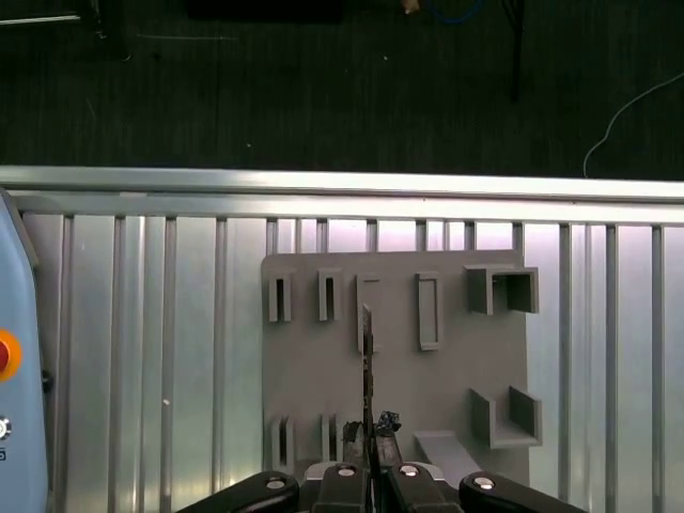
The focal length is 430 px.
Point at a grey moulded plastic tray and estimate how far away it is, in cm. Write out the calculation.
Pixel: (450, 360)
Opposite edges: (264, 368), (526, 366)
Size in the image = sqrt((526 - 264)**2 + (368 - 366)**2) = 262 px
Real size ~ 20.5 cm
Depth = focal length * real size / size in the image = 430 * 20.5 / 262 = 33.6 cm
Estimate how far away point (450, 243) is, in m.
0.339
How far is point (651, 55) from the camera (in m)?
1.195
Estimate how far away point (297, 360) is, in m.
0.326
